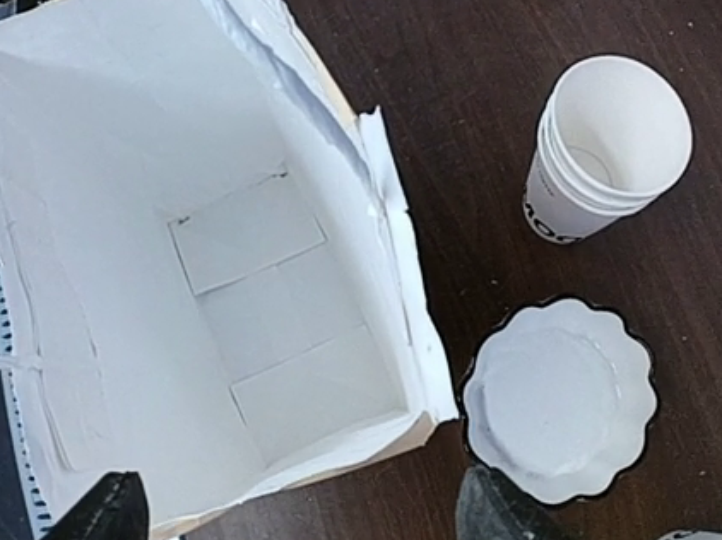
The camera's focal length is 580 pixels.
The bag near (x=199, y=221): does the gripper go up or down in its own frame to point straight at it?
down

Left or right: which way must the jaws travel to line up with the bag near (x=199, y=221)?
left

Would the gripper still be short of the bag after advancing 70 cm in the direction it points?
no

